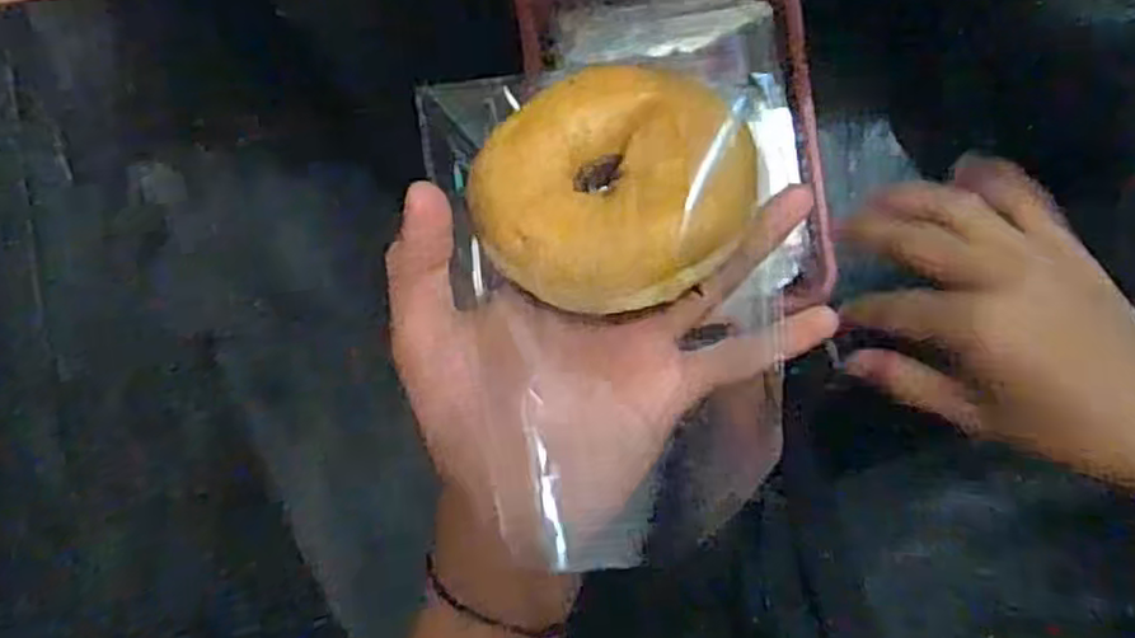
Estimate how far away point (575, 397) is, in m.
0.274
